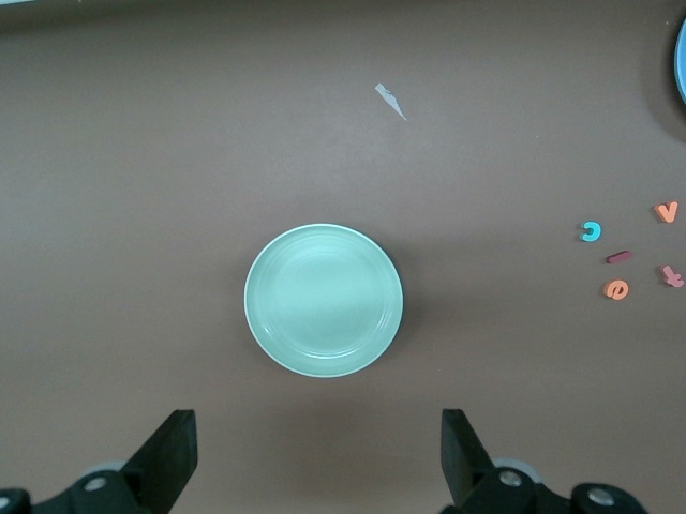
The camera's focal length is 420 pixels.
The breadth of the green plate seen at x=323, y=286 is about 0.20 meters.
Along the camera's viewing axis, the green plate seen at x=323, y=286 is 0.53 meters out.
